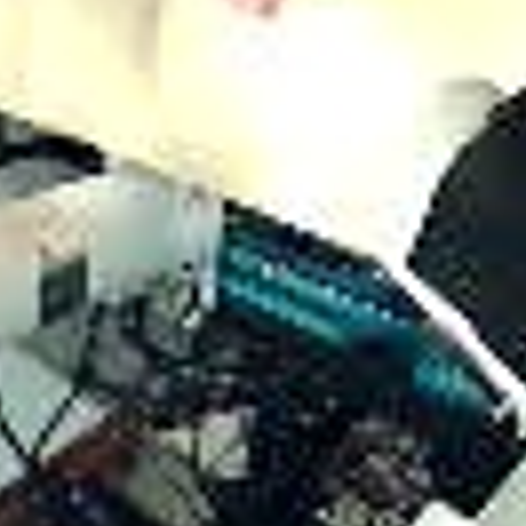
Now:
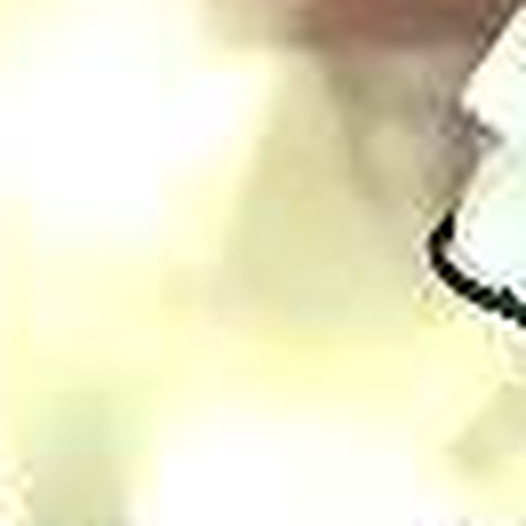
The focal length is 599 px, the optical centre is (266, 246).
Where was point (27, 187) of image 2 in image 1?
out of view
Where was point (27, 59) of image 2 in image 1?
out of view
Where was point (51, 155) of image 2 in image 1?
out of view
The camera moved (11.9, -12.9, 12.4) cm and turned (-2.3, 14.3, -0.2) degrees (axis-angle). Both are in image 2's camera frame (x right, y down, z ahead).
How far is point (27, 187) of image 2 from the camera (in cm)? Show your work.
In image 1: out of view, so can't triangulate
Estimated depth ≈ 16.4 cm
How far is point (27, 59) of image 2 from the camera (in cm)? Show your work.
In image 1: out of view, so can't triangulate
Estimated depth ≈ 14.8 cm
